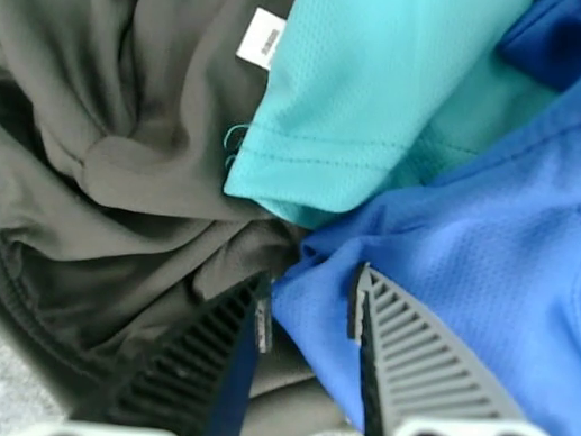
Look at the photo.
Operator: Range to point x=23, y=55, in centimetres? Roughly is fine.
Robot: Around 13 cm.
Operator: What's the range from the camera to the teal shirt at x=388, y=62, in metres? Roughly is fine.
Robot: It's about 0.12 m away.
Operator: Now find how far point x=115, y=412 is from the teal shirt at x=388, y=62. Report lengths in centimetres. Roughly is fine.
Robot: ~9 cm
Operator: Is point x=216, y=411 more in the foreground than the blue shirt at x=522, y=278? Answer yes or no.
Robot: yes
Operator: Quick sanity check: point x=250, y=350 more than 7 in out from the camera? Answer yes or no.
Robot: no
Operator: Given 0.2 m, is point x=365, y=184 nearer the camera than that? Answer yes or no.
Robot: yes
